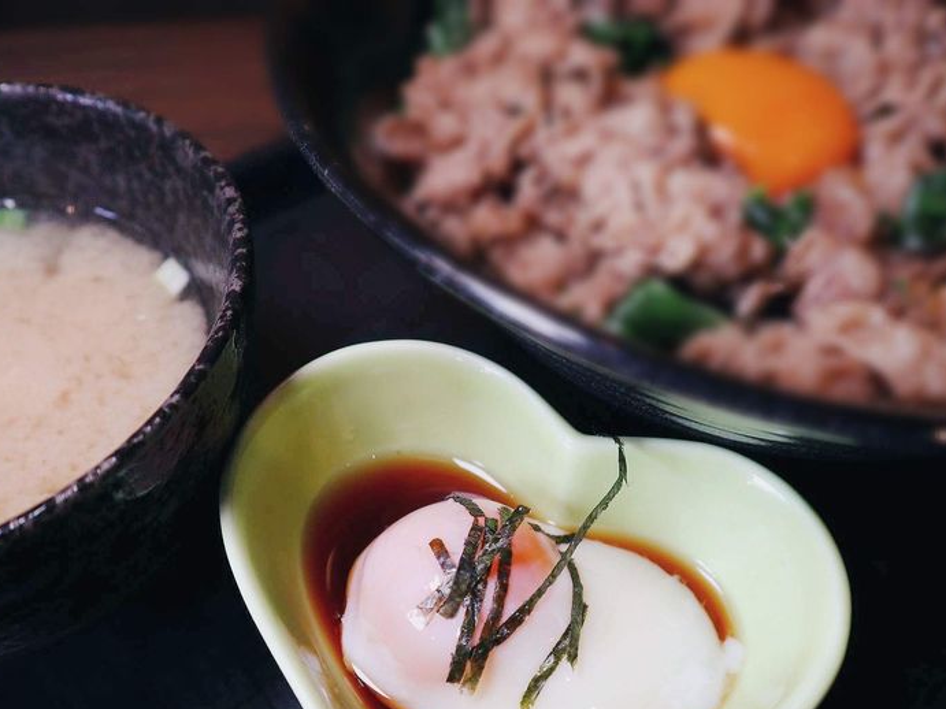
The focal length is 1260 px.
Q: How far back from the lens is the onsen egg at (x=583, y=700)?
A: 7.3 inches
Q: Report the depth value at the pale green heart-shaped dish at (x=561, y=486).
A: 8.1 inches
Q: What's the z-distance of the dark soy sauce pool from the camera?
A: 8.3 inches
